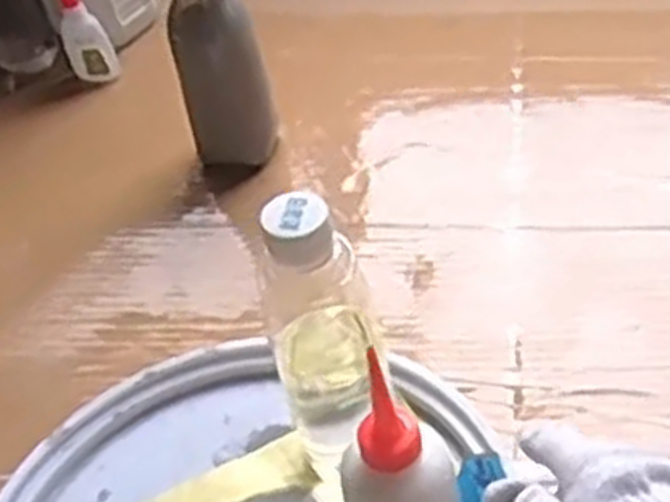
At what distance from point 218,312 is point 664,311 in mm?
314

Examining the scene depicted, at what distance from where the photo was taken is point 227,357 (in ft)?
2.328

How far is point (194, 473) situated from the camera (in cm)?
66.6

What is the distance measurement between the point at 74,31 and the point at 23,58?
0.080 m

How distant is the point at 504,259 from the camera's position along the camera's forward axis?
76.5cm

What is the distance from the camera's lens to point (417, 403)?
660mm

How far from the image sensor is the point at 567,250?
0.772 meters

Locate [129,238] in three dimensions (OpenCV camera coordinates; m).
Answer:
(-0.146, -0.008, 0.836)

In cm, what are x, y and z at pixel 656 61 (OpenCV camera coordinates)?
(27.8, -16.5, 92.4)

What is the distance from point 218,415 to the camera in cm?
68.9

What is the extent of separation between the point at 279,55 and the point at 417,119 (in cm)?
17.6

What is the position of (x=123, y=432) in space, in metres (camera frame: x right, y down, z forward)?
(-0.124, 0.109, 0.685)

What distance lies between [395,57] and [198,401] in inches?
17.09

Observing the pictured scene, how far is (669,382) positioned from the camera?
680mm

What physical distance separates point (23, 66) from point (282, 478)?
1.841ft

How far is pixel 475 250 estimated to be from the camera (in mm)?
775

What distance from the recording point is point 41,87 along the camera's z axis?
1.046 m
